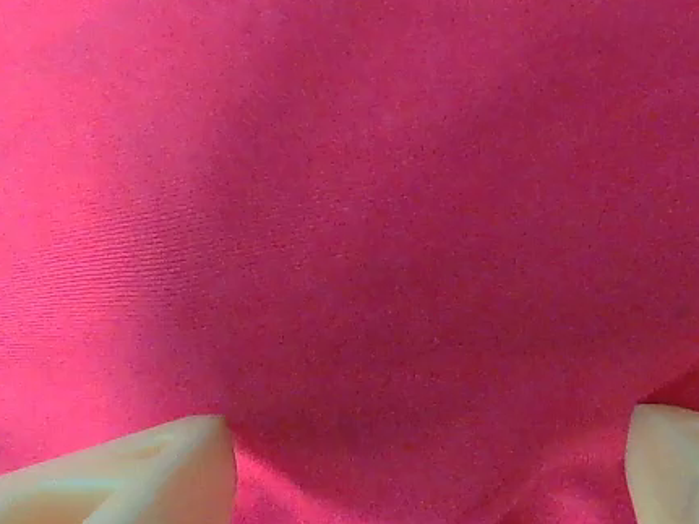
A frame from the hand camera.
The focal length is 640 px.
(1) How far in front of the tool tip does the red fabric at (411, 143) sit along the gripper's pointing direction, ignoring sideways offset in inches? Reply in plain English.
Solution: Around 0.7 inches to go.
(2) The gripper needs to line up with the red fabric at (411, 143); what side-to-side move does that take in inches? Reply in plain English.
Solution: That's 0.1 inches to the left.
